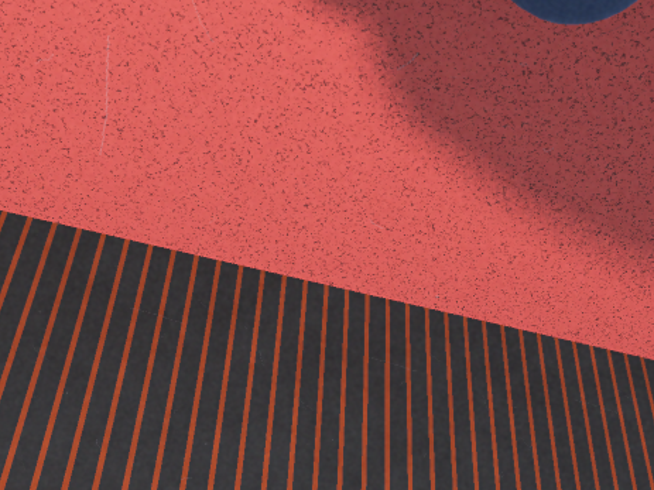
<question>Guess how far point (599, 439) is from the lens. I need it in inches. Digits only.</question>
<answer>31.6</answer>
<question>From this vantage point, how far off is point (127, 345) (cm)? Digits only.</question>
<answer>71.1</answer>
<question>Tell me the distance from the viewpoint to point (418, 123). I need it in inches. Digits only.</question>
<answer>14.4</answer>
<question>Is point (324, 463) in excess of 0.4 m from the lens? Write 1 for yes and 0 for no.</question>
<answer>1</answer>
